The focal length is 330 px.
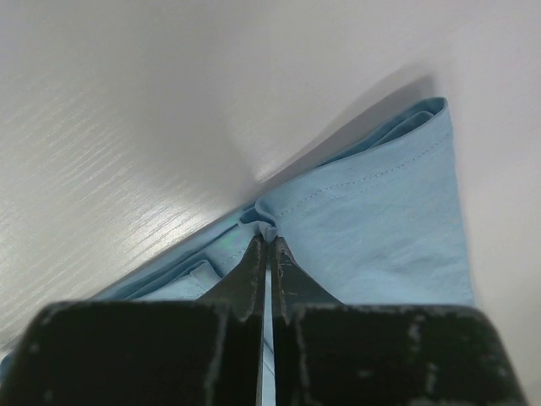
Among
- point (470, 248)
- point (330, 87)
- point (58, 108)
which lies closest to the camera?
point (58, 108)

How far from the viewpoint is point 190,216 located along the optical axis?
149mm

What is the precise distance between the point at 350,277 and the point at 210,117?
0.13m

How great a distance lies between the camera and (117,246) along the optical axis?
5.77 inches

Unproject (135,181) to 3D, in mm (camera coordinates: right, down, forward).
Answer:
(-59, -11, 134)

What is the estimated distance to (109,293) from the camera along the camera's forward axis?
0.16 metres

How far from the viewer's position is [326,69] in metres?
0.13

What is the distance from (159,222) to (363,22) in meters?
0.12

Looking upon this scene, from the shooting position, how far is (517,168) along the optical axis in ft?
0.64

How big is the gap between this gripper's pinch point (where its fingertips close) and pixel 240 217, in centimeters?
2.1

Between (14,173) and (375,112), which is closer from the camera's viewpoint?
(14,173)

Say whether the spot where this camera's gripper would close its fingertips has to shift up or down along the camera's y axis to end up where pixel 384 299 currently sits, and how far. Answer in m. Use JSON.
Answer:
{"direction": "down", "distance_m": 0.045}

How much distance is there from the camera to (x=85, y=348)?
1.08 inches

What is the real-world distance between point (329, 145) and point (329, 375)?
13.4 cm

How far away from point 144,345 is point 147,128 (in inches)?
4.48

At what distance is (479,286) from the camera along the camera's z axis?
244 millimetres

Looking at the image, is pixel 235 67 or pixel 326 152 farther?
pixel 326 152

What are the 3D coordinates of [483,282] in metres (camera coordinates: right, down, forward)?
(0.163, 0.057, 0.243)

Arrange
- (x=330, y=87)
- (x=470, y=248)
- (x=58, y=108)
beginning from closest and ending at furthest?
(x=58, y=108) → (x=330, y=87) → (x=470, y=248)

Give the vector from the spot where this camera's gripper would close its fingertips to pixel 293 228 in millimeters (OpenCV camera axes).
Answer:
(12, -7, 17)

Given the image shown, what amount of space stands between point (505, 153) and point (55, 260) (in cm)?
24.6

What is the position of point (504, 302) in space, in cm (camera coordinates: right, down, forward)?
(19.7, 8.0, 26.7)

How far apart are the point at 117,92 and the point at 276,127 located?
6.4 cm

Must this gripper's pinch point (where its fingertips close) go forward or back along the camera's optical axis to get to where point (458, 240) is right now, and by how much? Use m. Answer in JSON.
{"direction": "forward", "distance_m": 0.056}

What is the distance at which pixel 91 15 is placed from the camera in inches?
4.06

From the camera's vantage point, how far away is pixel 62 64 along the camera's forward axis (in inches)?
4.23

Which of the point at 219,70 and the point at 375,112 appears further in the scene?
the point at 375,112
